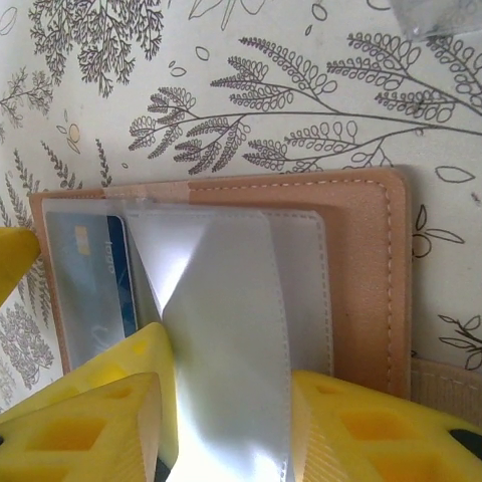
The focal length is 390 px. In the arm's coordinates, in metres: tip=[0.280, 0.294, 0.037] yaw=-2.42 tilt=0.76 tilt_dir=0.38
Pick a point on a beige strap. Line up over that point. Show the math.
Beige strap: at (453, 391)
Spot straight below the gripper: (267, 361)
Gap right in the picture ≈ 0.044 m
Gap up in the picture ≈ 0.006 m (measured in the arm's xy plane; from this camera angle, the point appears below the landing spot)
Picture right, in the arm's axes = (cos(yaw), sin(yaw)) = (cos(-2.42), sin(-2.42)) = (-0.751, -0.661)
Picture up, in the arm's axes = (-sin(yaw), cos(yaw)) = (0.661, -0.751)
Move = gap right × picture right + gap up × picture up = 0.044 × (-0.751, -0.661) + 0.006 × (0.661, -0.751) = (-0.029, -0.034) m
Target = tip + move = (0.280, 0.294) + (-0.029, -0.034) = (0.251, 0.260) m
Distance to move = √((-0.029)² + (-0.034)²) = 0.045 m
Lined up already (within 0.02 m)? 0.045 ≥ 0.02, so no
